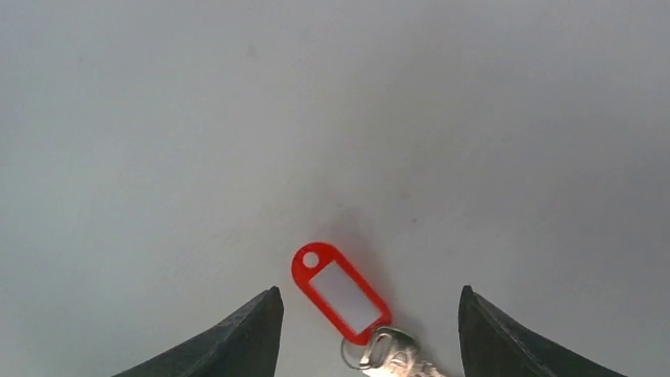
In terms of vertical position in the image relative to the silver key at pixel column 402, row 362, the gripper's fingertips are further up.
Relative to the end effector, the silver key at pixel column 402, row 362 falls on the right.
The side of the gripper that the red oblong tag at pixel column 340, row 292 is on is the left.
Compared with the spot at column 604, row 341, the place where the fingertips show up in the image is higher.
